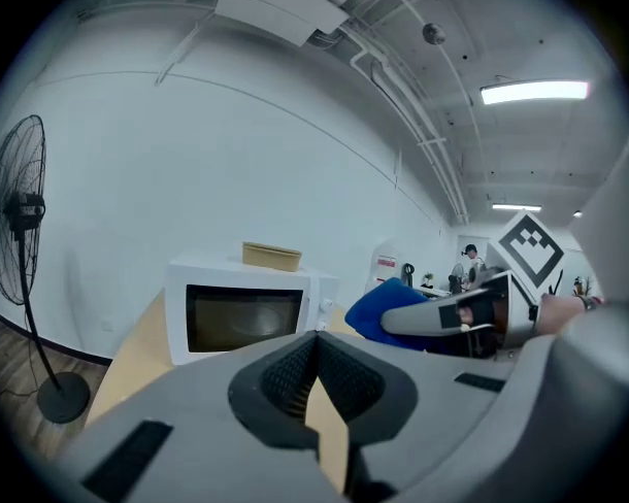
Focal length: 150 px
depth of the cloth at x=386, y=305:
0.15 m
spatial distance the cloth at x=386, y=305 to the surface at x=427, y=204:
3.37 m
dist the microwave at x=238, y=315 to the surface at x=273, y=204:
0.89 m
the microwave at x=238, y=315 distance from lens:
0.32 m
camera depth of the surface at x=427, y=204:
2.59 m
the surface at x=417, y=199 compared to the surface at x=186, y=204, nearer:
The surface at x=186, y=204
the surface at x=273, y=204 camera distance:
1.06 m
